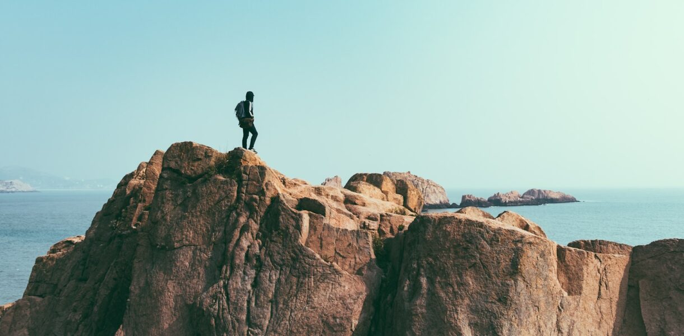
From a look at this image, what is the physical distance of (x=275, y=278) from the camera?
66.3 feet

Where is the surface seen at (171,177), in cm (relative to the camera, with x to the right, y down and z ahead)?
(-722, 42, 2309)

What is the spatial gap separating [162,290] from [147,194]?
5.53 m

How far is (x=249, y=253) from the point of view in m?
20.8

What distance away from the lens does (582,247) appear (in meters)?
20.9

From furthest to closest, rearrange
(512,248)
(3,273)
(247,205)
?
(3,273) → (247,205) → (512,248)

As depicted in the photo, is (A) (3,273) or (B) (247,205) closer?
(B) (247,205)

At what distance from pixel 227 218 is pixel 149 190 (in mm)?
5510

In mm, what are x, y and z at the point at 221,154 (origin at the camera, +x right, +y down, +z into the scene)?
(-5067, -579, 22938)

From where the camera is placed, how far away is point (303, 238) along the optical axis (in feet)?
67.5

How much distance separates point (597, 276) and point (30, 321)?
2366cm

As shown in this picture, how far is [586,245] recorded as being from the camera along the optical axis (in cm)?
2088

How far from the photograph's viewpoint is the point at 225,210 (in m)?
21.9

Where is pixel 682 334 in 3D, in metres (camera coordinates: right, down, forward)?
(11.63, 5.69, 18.62)

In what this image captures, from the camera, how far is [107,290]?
23.0 meters

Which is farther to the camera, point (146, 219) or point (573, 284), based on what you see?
point (146, 219)

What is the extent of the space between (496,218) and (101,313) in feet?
54.7

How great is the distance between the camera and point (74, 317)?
2305 cm

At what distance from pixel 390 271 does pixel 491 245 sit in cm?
427

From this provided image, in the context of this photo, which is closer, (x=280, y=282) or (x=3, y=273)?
(x=280, y=282)

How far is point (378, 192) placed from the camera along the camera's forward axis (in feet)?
95.5

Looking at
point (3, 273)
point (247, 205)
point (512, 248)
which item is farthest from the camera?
point (3, 273)

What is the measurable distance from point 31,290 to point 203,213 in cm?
1019
